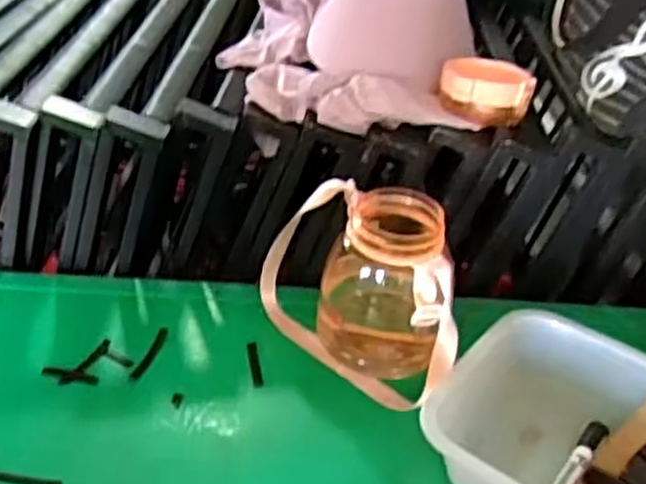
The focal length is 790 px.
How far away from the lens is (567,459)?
666 mm

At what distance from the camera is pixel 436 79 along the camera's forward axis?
2.692 ft

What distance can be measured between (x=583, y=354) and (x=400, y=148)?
0.807 ft

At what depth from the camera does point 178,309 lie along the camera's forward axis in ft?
2.60

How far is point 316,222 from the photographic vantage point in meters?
0.83

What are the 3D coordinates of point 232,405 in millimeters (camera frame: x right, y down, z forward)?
(-80, 144, 695)

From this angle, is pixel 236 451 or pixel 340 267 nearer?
pixel 236 451

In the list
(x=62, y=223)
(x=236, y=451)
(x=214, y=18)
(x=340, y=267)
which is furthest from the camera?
(x=214, y=18)

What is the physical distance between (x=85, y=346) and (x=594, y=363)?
1.510 feet

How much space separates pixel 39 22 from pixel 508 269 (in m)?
0.64

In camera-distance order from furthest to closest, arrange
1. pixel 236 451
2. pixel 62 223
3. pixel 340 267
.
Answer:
pixel 62 223 → pixel 340 267 → pixel 236 451

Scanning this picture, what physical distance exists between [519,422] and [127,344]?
363 millimetres

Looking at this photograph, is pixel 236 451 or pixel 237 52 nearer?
pixel 236 451

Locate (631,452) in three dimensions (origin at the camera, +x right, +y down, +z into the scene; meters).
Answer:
(0.259, 0.177, 0.681)

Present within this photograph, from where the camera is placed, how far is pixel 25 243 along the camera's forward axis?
811 millimetres

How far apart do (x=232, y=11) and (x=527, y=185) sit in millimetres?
452

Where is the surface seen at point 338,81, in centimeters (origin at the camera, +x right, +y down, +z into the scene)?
(1.5, -15.7, 77.6)

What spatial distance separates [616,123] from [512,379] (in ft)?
0.88

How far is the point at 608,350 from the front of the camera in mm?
698

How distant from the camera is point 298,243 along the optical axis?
0.84m

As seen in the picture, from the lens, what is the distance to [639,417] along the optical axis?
682 millimetres

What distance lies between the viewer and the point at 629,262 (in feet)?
2.88
